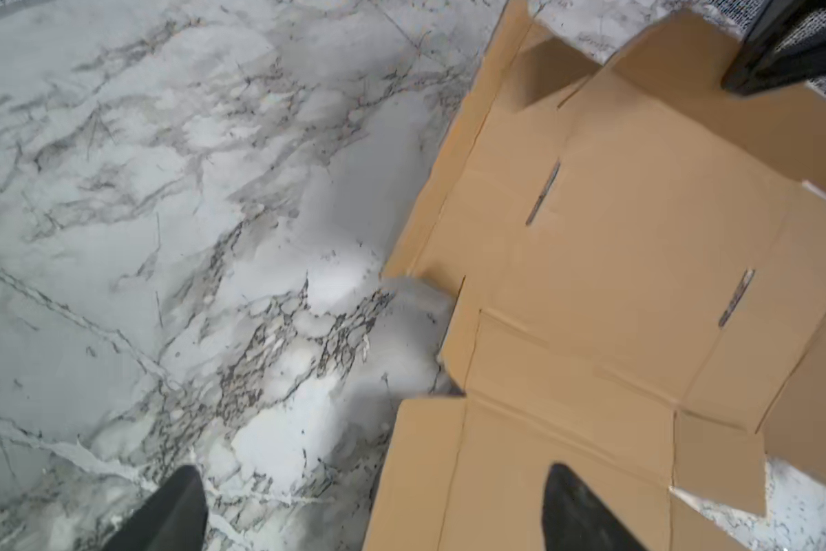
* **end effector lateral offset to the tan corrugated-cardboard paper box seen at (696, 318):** 0.20 metres right
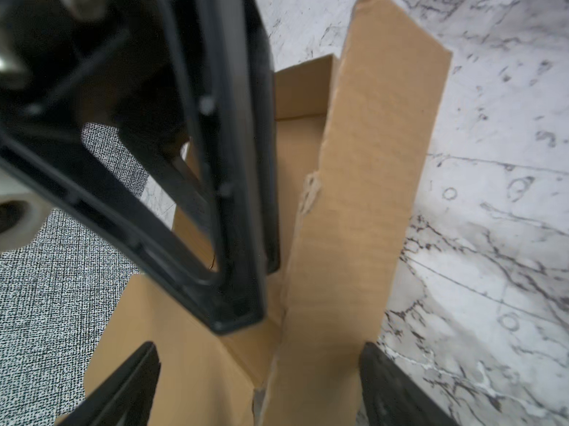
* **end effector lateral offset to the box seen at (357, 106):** 0.03 metres right
